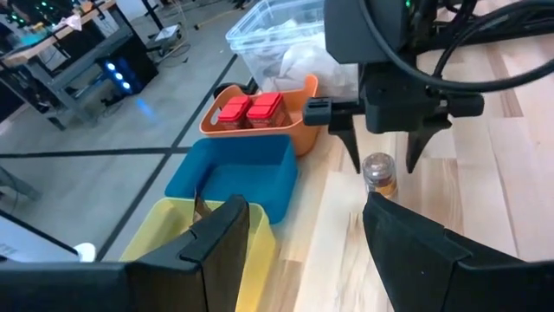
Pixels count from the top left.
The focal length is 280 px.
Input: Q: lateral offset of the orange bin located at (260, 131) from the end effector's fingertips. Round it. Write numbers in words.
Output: Left four centimetres.
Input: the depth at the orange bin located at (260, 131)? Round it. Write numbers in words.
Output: Forty-six centimetres.
